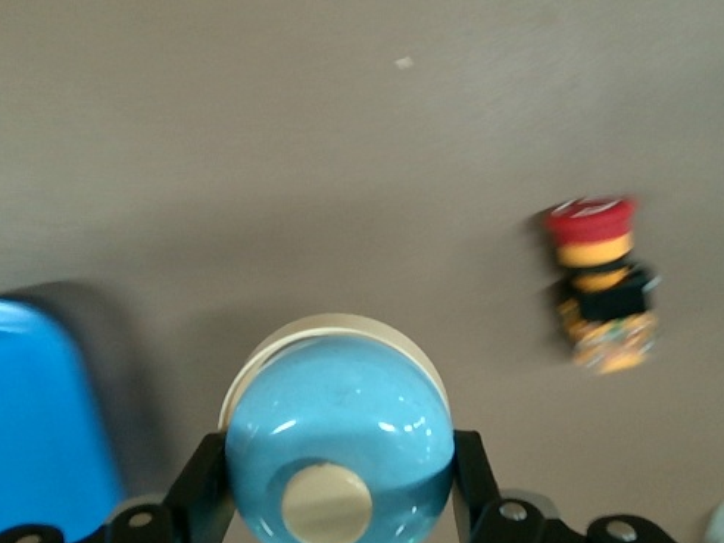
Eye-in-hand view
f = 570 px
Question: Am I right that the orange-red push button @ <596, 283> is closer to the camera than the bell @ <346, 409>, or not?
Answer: no

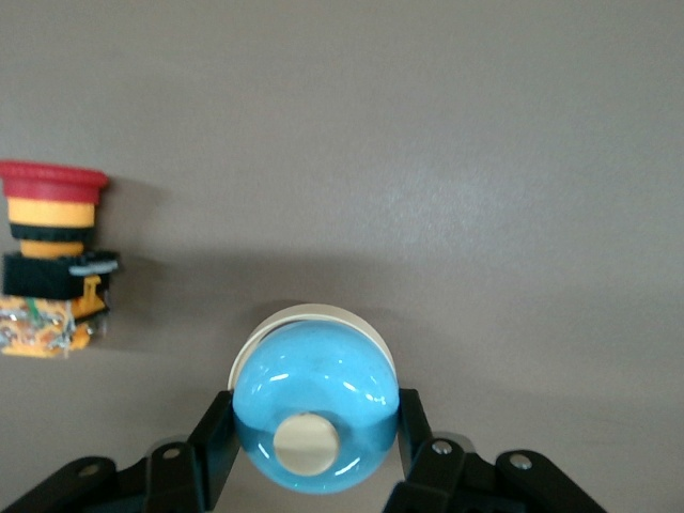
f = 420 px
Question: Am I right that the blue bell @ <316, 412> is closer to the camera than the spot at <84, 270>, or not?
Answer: yes

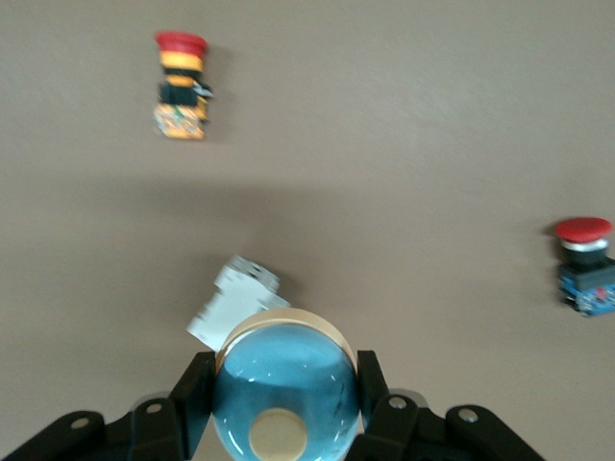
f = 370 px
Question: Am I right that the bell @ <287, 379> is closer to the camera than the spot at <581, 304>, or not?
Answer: yes

